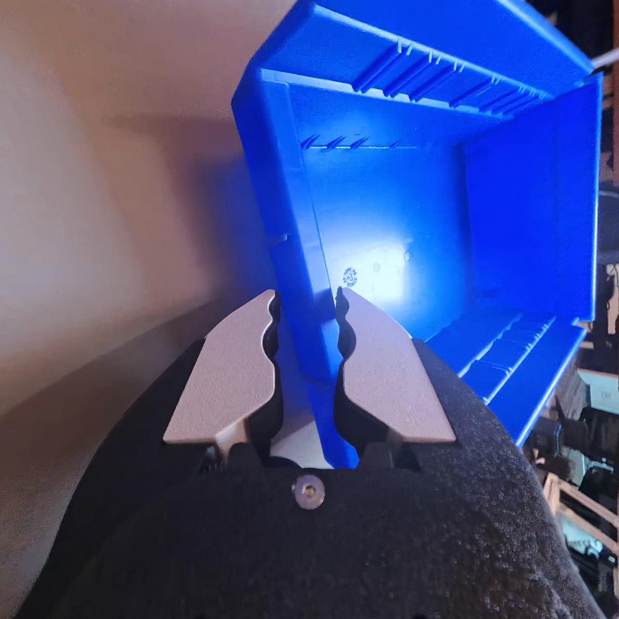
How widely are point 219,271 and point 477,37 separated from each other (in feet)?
0.550

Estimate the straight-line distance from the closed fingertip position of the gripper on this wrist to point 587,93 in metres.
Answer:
0.289

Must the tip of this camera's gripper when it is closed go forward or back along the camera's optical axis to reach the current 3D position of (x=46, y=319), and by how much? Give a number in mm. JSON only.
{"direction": "back", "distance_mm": 36}

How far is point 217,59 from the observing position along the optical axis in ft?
0.460

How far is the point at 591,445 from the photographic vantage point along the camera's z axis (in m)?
2.422

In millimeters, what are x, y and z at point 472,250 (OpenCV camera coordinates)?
(201, -72, 320)

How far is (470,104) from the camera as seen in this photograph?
0.188 metres

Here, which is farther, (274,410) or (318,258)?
(318,258)

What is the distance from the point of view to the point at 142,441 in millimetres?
62

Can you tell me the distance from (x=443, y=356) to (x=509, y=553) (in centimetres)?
21.4

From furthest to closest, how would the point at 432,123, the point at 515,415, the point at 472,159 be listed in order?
the point at 472,159 > the point at 432,123 > the point at 515,415

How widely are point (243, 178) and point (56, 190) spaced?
84 millimetres

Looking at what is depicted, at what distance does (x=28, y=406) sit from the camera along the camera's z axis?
10.7cm

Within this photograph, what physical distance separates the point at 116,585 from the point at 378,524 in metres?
0.042

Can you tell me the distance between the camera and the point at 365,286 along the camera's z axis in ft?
0.697

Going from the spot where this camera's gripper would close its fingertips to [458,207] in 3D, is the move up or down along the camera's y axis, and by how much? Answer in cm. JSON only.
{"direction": "up", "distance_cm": 10.6}

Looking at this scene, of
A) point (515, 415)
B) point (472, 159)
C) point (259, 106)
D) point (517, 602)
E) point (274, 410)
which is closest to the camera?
point (517, 602)

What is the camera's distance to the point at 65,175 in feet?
0.357

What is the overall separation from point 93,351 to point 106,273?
36 mm

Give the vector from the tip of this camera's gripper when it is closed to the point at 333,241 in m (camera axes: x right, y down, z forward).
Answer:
(0.018, -0.040, 0.043)

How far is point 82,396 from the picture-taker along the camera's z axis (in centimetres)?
11.6

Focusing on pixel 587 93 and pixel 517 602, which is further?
pixel 587 93

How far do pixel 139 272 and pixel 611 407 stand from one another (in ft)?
22.390

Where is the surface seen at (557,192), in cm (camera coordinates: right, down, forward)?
(23.5, -11.1, 24.7)

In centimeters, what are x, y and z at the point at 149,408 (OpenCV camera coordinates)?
(-4.3, 2.7, 6.9)

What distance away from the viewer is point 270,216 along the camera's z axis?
123 millimetres

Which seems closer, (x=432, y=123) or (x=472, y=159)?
(x=432, y=123)
